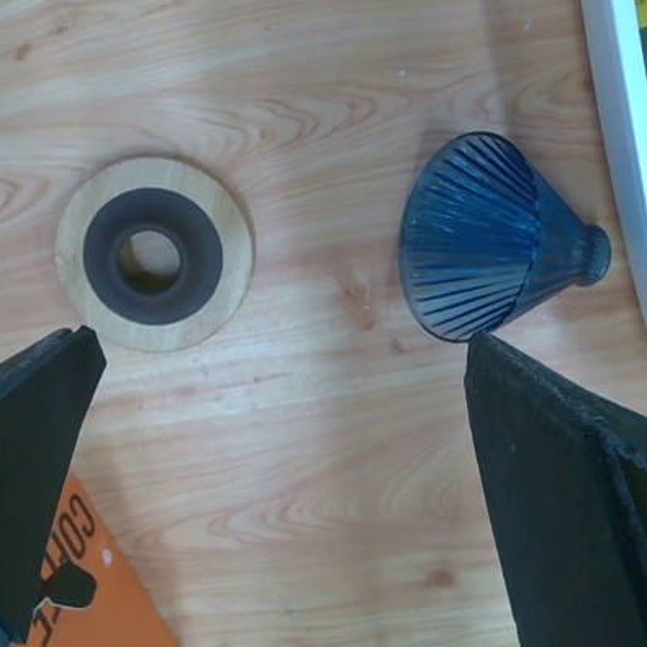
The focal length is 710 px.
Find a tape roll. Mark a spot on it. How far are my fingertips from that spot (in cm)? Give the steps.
Where the fingertips would meet: pixel (272, 344), depth ≈ 14.9 cm
Tape roll: pixel (148, 195), depth ≈ 34.8 cm
Forward = object depth − fingertip depth = 34.8 − 14.9 = 19.9 cm
Right of the fingertips ≈ -6.3 cm
Down from the fingertips ≈ -4.9 cm
Distance = √(forward² + right² + down²) = √(19.9² + (-6.3)² + (-4.9)²) = 21.4 cm
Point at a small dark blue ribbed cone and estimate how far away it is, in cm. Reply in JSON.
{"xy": [495, 246], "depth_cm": 31.3}
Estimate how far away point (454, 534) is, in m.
0.398
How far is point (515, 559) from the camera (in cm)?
11.6
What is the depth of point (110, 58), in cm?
34.9
